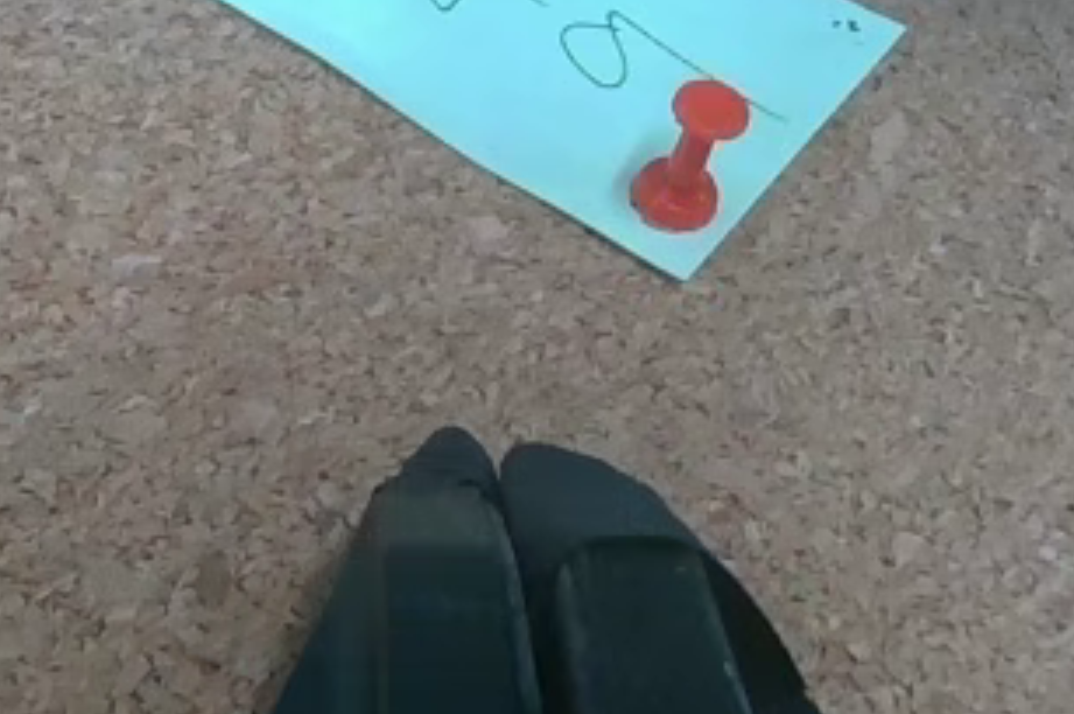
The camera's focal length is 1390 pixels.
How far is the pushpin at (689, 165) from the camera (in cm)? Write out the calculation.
Real size: about 1.4 cm
Opposite edges: (660, 225), (730, 84)
Apparent size = sqrt((730 - 660)^2 + (225 - 84)^2) = 157 px
Depth = focal length * real size / apparent size = 1390 * 1.4 / 157 = 12.4 cm
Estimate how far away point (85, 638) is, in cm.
9.6
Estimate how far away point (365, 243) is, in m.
0.12
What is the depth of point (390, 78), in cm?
13.5
